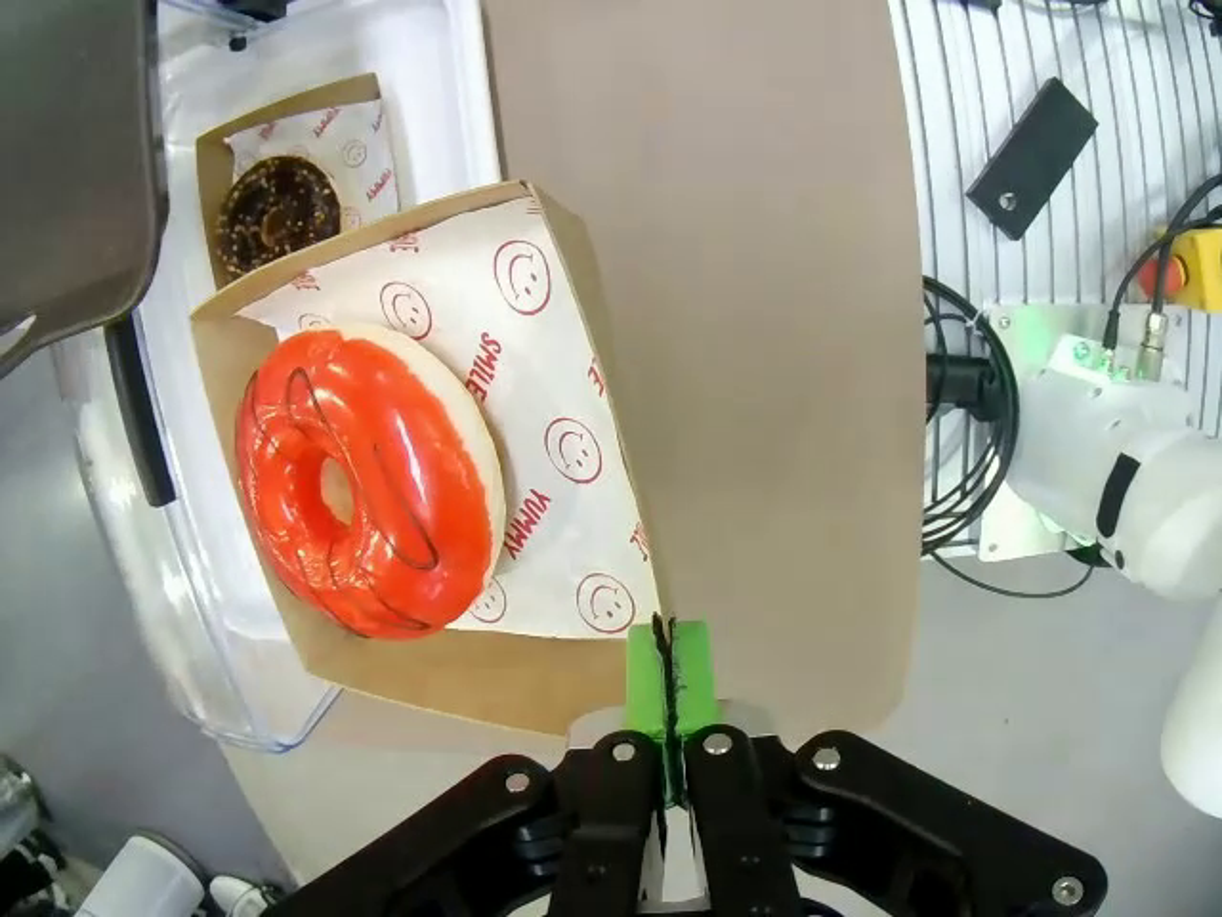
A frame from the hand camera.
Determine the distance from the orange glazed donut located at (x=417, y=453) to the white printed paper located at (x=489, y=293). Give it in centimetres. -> 4.1 cm
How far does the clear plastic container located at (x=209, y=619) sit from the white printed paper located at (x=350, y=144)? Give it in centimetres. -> 29.6 cm
